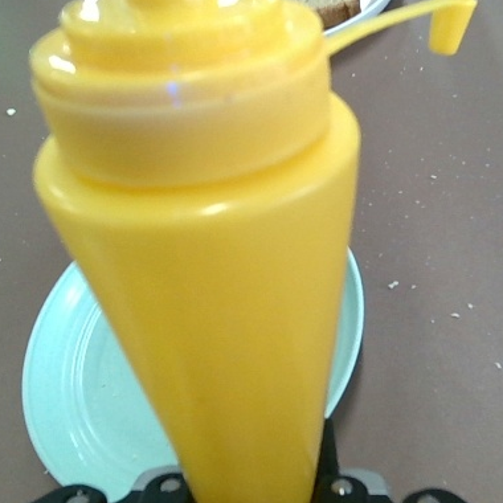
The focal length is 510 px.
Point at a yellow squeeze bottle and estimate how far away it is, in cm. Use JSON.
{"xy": [195, 164], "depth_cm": 5.6}
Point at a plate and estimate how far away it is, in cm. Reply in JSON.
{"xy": [95, 432], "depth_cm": 27.6}
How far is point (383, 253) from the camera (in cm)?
30.8
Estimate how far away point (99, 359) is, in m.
0.307
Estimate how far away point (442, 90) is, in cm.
36.9
